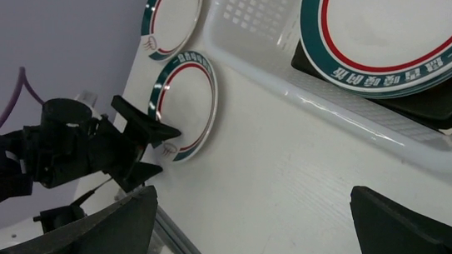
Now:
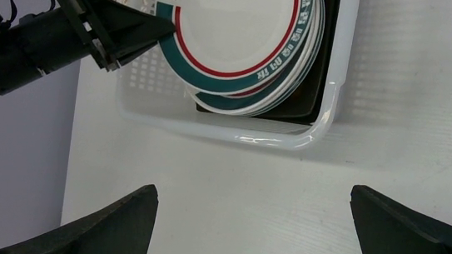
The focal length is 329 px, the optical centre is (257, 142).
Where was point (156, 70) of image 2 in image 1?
[255, 5]
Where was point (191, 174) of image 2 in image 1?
[262, 132]
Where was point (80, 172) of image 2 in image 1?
[140, 89]
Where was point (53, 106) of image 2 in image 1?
[127, 11]
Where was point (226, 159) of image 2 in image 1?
[308, 130]
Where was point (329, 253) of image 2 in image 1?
out of view
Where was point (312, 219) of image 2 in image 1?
hidden
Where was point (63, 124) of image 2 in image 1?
[133, 33]
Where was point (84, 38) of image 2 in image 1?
moved
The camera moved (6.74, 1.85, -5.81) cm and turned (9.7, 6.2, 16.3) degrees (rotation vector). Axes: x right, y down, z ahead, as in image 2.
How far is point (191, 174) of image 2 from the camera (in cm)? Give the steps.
In image 1: (262, 132)
Lens distortion: small
Corrected for the turn = (262, 132) rotated by (-9.7, -6.2, -16.3) degrees = (232, 191)
Disparity in x = 232 - 191 = 41 px
Pixels from centre = 232 - 257 = -25 px
Depth = (focal length * move right - pixels from centre * move ahead) / disparity = (329 * 6.74 - (-25) * (-5.81)) / 41 = (2217.46 - 145.25) / 41 = 2072.21 / 41 = 50.5 cm
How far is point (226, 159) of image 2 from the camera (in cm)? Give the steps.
In image 1: (308, 130)
Lens distortion: small
Corrected for the turn = (308, 130) rotated by (-9.7, -6.2, -16.3) degrees = (275, 176)
Disparity in x = 275 - 226 = 49 px
Pixels from centre = 275 - 257 = 18 px
Depth = (focal length * move right - pixels from centre * move ahead) / disparity = (329 * 6.74 - 18 * (-5.81)) / 49 = (2217.46 - (-104.58)) / 49 = 2322.04 / 49 = 47.4 cm
